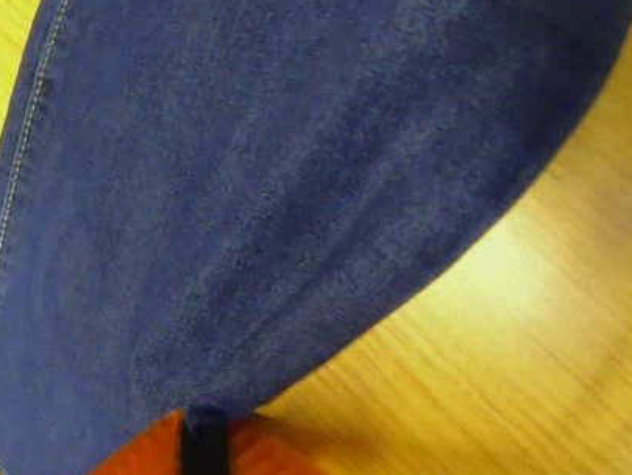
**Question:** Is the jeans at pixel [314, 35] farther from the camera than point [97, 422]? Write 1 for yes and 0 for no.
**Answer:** 0

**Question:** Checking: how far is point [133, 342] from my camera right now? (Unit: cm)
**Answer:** 15.3

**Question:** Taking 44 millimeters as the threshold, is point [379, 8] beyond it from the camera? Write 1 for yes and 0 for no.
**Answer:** 1

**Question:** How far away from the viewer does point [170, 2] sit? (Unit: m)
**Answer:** 0.137

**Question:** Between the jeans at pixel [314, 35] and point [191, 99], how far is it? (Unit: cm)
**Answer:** 4.4

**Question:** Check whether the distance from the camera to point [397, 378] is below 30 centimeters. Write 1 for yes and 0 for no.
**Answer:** 1

